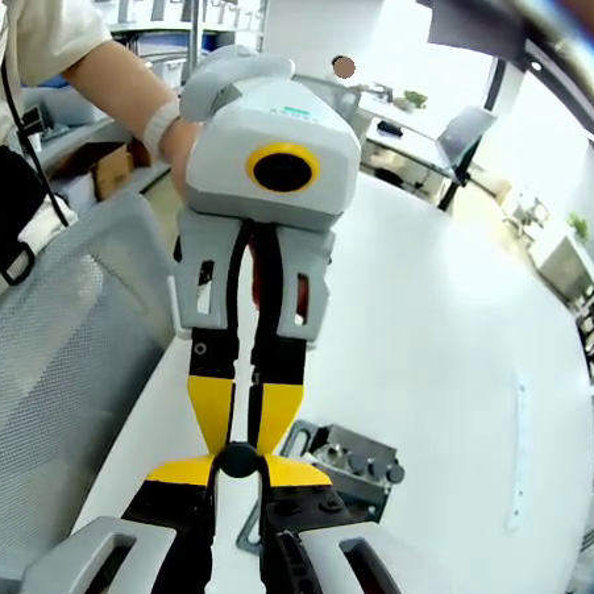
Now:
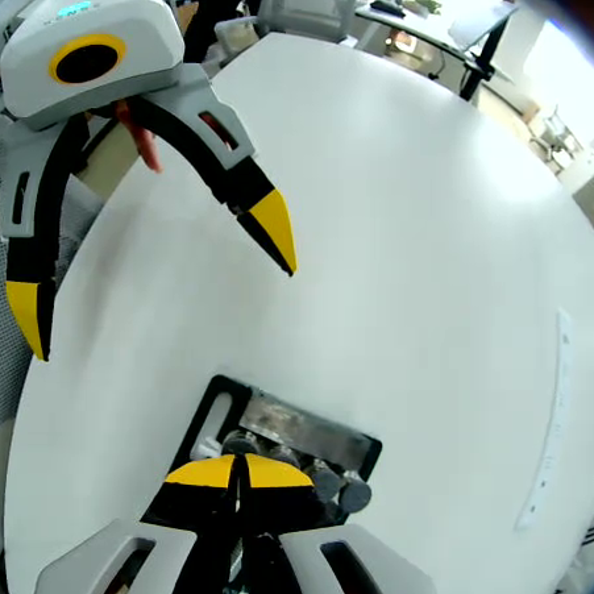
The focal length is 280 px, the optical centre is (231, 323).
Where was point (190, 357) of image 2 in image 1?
hidden
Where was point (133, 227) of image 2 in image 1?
hidden
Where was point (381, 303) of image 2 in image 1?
[388, 375]
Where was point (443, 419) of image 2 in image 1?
[433, 445]
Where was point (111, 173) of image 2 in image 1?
hidden
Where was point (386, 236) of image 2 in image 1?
[389, 333]
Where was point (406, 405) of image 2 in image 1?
[408, 436]
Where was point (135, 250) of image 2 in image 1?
hidden
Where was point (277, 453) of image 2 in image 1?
[349, 454]
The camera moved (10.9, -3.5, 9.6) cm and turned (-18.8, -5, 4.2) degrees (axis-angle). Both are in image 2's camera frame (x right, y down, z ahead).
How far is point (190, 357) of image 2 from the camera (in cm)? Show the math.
Match in image 1: hidden, so can't triangulate
Estimated depth: about 20.5 cm
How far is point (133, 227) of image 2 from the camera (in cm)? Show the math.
Match in image 1: hidden, so can't triangulate
Estimated depth: about 23.4 cm
